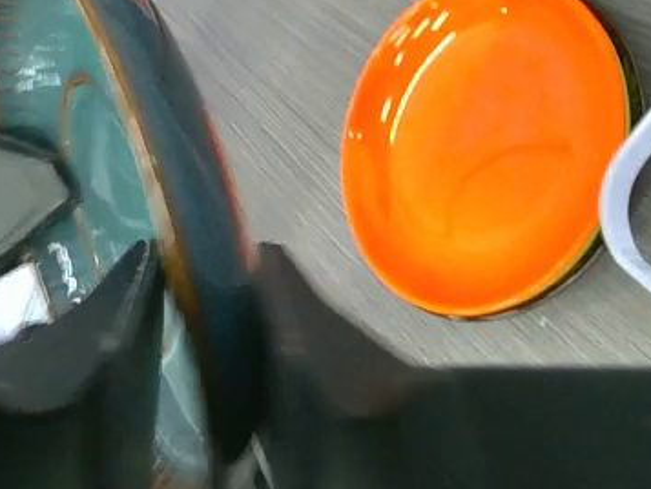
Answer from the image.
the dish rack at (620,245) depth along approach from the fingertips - 0.013 m
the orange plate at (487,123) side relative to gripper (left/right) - Right
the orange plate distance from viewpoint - 0.326 m
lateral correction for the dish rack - Right: 0.097 m
